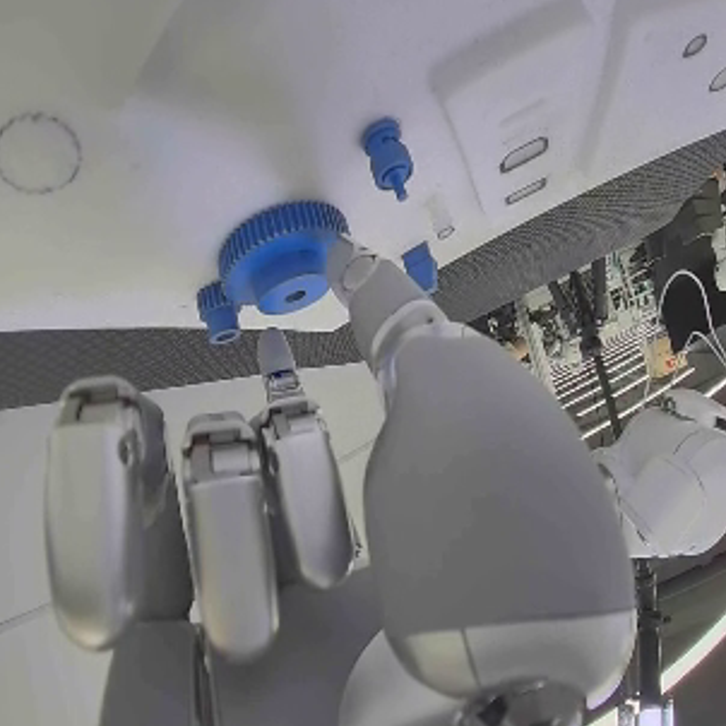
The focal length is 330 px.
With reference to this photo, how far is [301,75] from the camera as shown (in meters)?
0.08

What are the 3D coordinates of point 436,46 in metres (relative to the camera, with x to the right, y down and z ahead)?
(0.021, -0.075, 0.078)

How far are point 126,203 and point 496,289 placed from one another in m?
0.44

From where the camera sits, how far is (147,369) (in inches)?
9.08

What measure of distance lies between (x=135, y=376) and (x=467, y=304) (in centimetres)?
41.5

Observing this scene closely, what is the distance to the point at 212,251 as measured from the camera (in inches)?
5.18

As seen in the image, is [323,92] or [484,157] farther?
[484,157]

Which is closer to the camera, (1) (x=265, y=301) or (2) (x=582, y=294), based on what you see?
(1) (x=265, y=301)

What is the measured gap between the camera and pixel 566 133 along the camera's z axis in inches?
4.75

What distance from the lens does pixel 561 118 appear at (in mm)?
111

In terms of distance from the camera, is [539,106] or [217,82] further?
[539,106]

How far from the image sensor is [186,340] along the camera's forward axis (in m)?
0.22

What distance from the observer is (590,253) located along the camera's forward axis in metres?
0.43

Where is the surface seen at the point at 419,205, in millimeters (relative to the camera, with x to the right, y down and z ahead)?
(29, -67, 163)

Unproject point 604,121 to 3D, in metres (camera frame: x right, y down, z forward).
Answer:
(0.115, -0.095, 0.115)

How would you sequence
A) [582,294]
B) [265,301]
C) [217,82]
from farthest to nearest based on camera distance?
[582,294], [265,301], [217,82]

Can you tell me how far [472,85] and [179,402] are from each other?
944 mm

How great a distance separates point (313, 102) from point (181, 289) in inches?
4.02

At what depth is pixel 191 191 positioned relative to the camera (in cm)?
9.5

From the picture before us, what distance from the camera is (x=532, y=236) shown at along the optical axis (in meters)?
0.28

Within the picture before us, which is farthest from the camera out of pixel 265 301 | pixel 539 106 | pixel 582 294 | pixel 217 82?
pixel 582 294

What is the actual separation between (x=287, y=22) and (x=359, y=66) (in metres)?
0.03

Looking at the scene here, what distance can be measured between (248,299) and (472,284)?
0.946 feet
